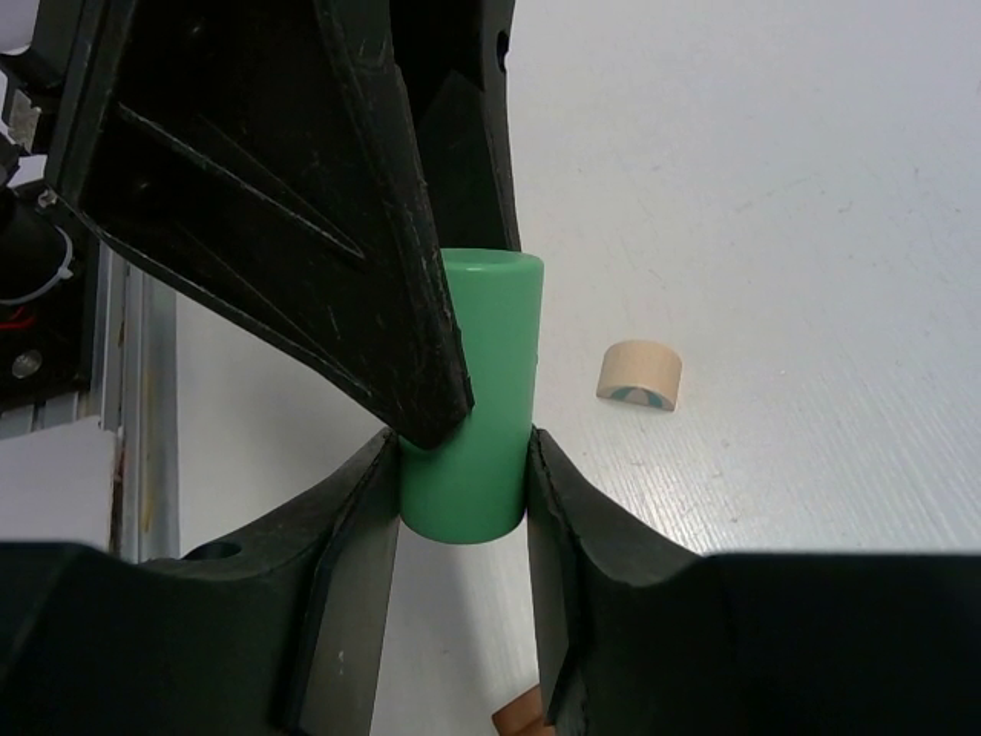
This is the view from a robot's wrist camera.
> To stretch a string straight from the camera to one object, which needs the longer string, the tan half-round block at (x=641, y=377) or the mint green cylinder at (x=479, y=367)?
the tan half-round block
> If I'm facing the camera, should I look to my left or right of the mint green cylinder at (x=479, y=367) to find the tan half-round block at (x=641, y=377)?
left
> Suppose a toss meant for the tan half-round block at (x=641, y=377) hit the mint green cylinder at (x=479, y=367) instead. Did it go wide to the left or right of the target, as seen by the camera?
left
